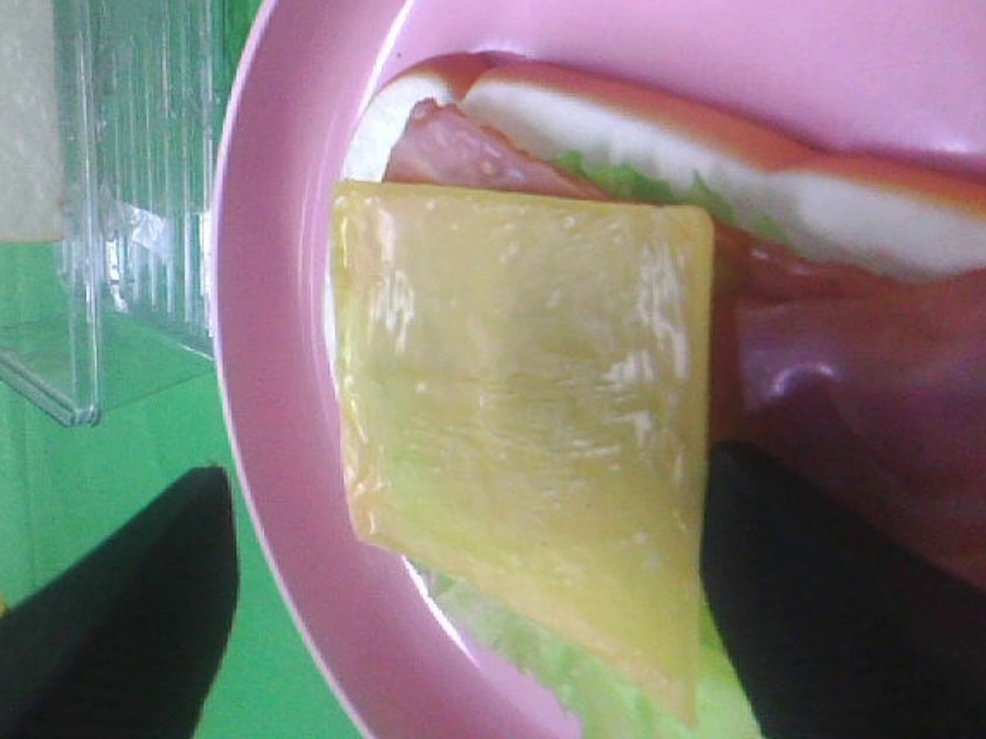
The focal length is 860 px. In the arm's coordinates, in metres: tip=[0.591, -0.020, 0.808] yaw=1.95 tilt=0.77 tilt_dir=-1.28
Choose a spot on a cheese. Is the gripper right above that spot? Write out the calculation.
Cheese: pixel (522, 411)
Going straight down, the gripper lands at: (559, 454)
Error right in the image ~ -0.008 m
Error up in the image ~ 0.004 m
Image right, in the arm's axes = (cos(yaw), sin(yaw)) = (cos(1.95), sin(1.95)) = (-0.370, 0.929)
Image up, in the arm's axes = (-sin(yaw), cos(yaw)) = (-0.929, -0.370)
Move = error right * image right + error up * image up = -0.008 * (-0.370, 0.929) + 0.004 * (-0.929, -0.370) = (-0.001, -0.009) m
New position = tip + move = (0.591, -0.020) + (-0.001, -0.009) = (0.590, -0.029) m
Length of the move = sqrt((-0.001)**2 + (-0.009)**2) = 0.009 m
Lined up (within 0.02 m)? 0.009 < 0.02, so yes
